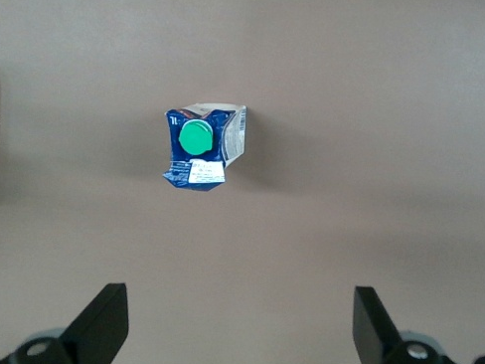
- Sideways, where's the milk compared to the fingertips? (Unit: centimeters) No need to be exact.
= 5 to the left
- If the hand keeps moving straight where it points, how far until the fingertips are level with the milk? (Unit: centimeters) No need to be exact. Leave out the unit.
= 21
